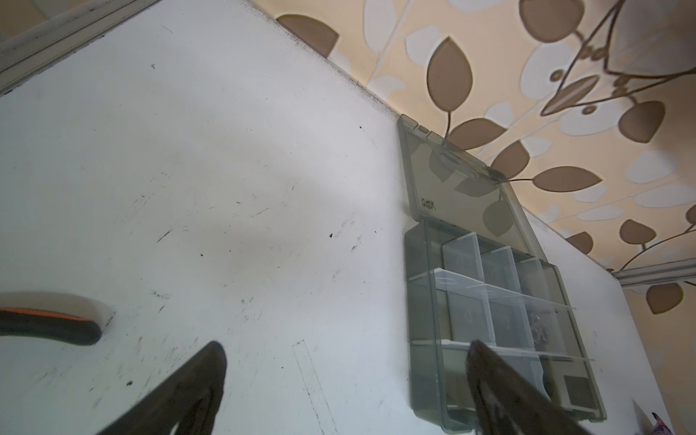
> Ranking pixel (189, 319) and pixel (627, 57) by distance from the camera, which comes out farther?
pixel (627, 57)
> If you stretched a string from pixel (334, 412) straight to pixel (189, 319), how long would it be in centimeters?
14.3cm
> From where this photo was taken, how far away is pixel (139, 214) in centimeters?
20.0cm
